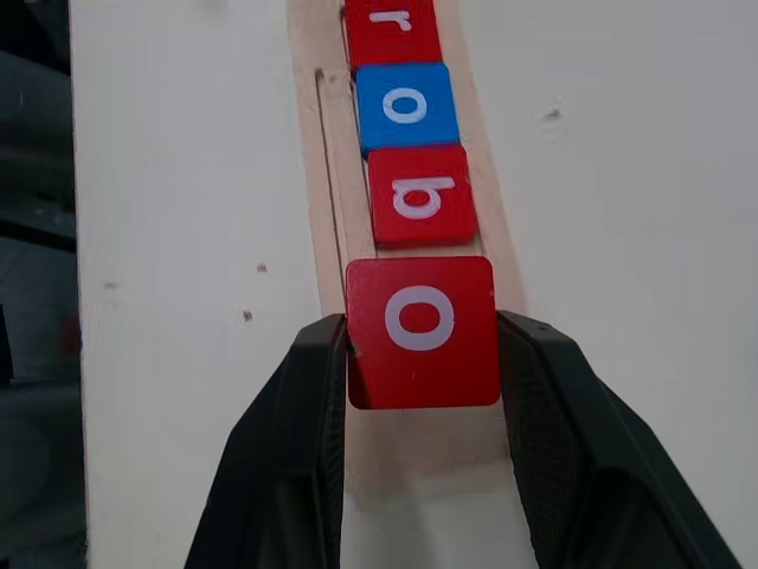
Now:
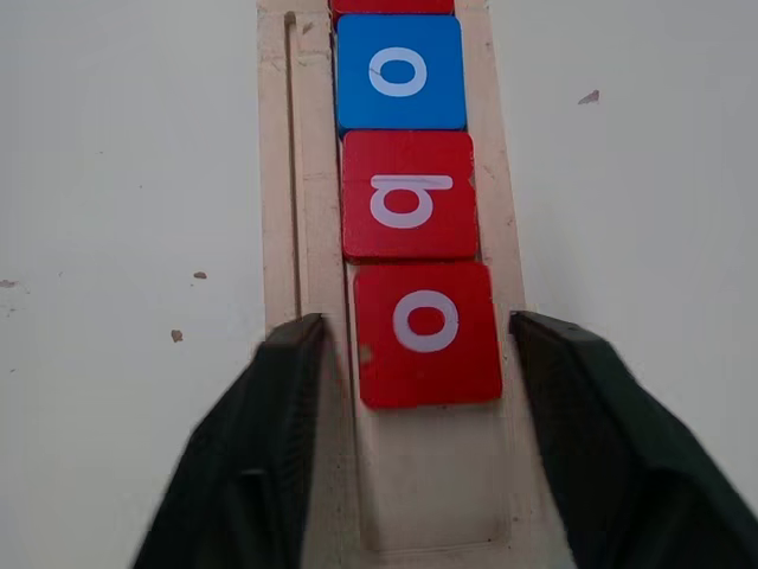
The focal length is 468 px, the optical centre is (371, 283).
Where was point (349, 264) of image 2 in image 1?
[380, 248]
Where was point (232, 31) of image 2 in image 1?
[274, 86]
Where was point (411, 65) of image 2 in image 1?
[414, 100]
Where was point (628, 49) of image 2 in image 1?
[577, 77]
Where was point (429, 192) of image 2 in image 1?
[437, 190]
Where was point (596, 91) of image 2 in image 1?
[557, 112]
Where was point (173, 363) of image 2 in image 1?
[245, 338]
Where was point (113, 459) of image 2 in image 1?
[202, 418]
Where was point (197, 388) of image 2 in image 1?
[266, 356]
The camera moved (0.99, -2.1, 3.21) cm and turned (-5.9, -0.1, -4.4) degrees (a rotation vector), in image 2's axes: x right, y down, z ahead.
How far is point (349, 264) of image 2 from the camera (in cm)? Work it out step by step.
Match in image 1: (380, 248)
Lens distortion: small
Corrected for the turn = (380, 248) rotated by (5.9, 0.1, 4.4) degrees = (386, 200)
Disparity in y = 200 − 264 = -64 px
Pixels from centre = 200 − 283 = -83 px
Depth = (focal length × move down − pixels from centre × move ahead) / disparity = (468 × (-2.1) − (-83) × 3.21) / (-64) = (-982.8 − (-266.43)) / (-64) = -716.37 / (-64) = 11.2 cm
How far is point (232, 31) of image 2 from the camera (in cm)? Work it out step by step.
Match in image 1: (274, 86)
Lens distortion: small
Corrected for the turn = (274, 86) rotated by (5.9, 0.1, 4.4) degrees = (288, 19)
Disparity in x = 288 − 232 = 56 px
Pixels from centre = 288 − 371 = -83 px
Depth = (focal length × move right − pixels from centre × move ahead) / disparity = (468 × 0.99 − (-83) × 3.21) / 56 = (463.32 − (-266.43)) / 56 = 729.75 / 56 = 13.0 cm
